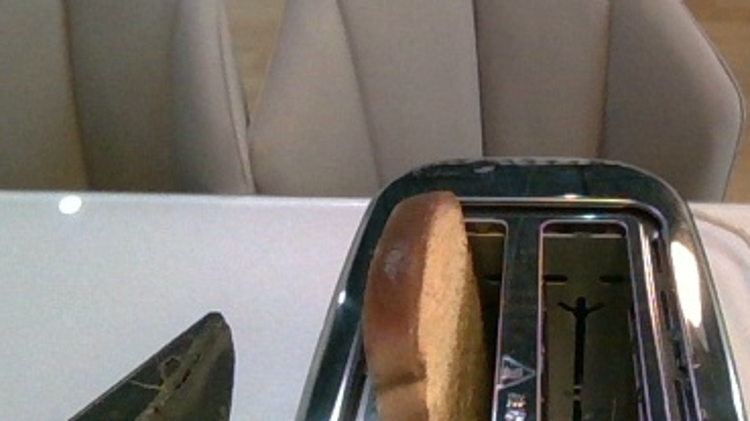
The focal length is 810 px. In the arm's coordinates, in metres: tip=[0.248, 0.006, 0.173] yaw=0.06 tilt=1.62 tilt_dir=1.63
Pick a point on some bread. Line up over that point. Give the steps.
Bread: at (421, 350)
Where the gripper would land: below the picture
Gap right in the picture ≈ -0.036 m
Gap up in the picture ≈ 0.119 m
Picture right, in the arm's axes = (cos(yaw), sin(yaw)) = (cos(0.06), sin(0.06)) = (0.998, 0.060)
Picture up, in the arm's axes = (-sin(yaw), cos(yaw)) = (-0.060, 0.998)
Move = gap right * picture right + gap up * picture up = -0.036 * (0.998, 0.060) + 0.119 * (-0.060, 0.998) = (-0.043, 0.117) m
New position = tip + move = (0.248, 0.006) + (-0.043, 0.117) = (0.205, 0.123) m
Length of the move = sqrt((-0.043)^2 + 0.117^2) = 0.125 m
Already lined up (within 0.02 m)? 0.125 >= 0.02, so no
